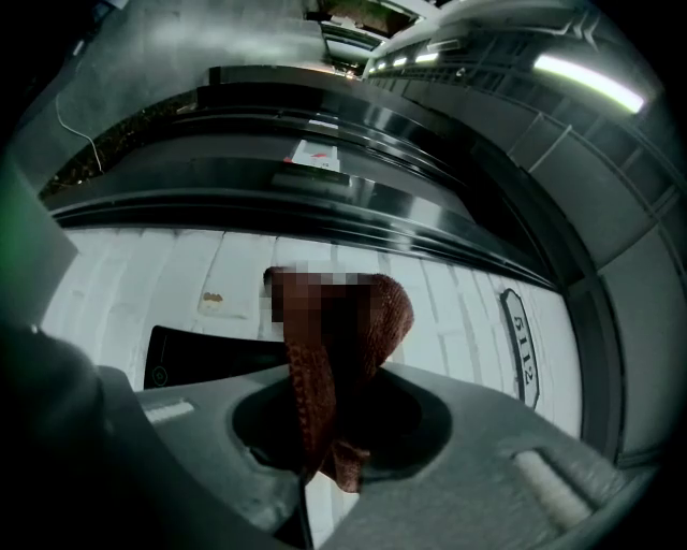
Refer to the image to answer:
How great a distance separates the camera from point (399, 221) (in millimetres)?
187

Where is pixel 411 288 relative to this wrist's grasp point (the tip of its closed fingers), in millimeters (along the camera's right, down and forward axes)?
(91, -35, 88)

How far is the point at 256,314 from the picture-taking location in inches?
5.19

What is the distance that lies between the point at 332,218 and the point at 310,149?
2.659 ft

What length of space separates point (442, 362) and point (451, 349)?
0.02 metres

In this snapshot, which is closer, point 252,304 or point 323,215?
point 252,304

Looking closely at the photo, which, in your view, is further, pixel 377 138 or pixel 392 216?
pixel 377 138

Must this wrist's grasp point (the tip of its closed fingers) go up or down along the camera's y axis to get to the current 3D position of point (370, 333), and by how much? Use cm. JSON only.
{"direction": "up", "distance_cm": 2.6}

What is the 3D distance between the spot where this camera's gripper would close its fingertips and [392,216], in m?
0.16

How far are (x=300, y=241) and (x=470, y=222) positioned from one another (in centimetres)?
32.0

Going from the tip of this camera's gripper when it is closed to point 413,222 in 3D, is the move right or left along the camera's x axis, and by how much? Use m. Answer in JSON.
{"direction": "right", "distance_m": 0.095}

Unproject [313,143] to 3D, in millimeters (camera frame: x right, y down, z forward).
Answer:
(-172, -741, 766)

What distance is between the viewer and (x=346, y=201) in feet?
0.56

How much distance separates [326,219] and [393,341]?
0.14 m

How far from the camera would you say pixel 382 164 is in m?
0.85

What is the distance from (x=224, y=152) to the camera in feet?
1.80

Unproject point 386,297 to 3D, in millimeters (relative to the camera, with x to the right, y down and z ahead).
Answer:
(20, 11, 75)

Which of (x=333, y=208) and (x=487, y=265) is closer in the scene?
(x=333, y=208)

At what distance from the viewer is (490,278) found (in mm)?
273

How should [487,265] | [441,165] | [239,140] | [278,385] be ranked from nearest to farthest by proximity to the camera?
[278,385]
[487,265]
[239,140]
[441,165]

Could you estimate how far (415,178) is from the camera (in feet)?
2.97

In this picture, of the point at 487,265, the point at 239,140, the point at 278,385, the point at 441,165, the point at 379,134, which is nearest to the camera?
the point at 278,385

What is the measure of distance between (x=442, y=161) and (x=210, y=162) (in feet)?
5.19

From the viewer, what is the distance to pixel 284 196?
5.99 inches

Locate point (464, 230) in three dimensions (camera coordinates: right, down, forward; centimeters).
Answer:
(20.6, -7.5, 23.7)

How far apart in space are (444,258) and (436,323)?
0.11 metres

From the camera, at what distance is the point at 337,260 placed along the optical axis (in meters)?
0.18
